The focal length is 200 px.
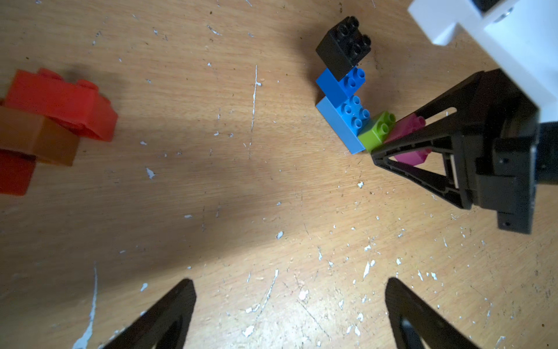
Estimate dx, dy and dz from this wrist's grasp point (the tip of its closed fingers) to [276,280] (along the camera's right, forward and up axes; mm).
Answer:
(-7, 68, -31)

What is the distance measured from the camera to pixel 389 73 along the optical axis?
0.848 ft

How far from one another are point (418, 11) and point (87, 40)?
0.673ft

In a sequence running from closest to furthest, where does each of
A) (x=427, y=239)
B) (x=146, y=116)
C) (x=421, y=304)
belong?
(x=421, y=304), (x=146, y=116), (x=427, y=239)

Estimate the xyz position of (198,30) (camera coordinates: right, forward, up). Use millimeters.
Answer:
(-74, 166, 116)

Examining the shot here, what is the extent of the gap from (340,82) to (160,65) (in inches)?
5.77

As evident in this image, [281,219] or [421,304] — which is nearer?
[421,304]

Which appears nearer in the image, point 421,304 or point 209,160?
point 421,304

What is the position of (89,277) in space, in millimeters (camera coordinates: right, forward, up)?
(-120, 119, -58)

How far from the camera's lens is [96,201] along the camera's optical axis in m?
0.125

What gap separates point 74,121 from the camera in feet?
0.342

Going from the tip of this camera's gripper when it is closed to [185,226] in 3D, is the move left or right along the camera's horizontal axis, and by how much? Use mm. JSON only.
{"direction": "left", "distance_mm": 73}

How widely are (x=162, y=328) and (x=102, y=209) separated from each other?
0.318ft

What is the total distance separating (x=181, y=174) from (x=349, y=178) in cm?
15.8

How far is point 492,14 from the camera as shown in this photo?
79 mm

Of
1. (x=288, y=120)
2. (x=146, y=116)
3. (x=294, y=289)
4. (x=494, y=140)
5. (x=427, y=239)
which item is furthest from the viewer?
(x=427, y=239)

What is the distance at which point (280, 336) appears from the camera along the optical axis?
0.517ft

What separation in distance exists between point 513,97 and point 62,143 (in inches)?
10.36

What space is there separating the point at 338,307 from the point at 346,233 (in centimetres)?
6.3

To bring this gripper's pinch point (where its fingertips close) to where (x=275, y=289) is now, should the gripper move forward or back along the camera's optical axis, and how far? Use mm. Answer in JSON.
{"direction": "forward", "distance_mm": 66}

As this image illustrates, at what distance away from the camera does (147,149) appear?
141 millimetres

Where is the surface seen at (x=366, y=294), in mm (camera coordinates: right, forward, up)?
(81, 195, -110)

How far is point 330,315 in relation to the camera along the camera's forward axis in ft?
0.582

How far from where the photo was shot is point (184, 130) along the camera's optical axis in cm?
15.2

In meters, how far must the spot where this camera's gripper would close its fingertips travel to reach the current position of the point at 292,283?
0.081

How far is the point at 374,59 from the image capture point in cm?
25.0

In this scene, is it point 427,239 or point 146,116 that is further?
point 427,239
